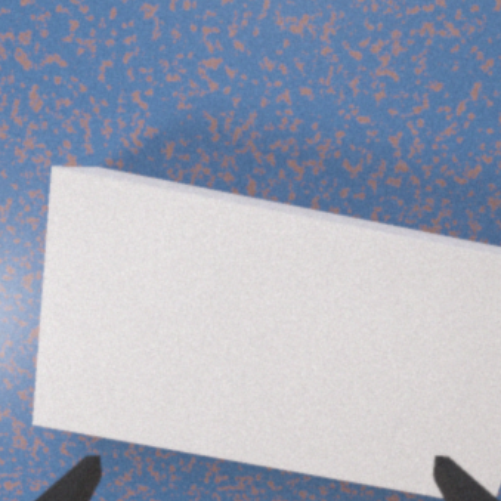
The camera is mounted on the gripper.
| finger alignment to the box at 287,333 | 8 mm to the right; 5 mm up. |
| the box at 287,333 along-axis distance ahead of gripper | 80 mm. |
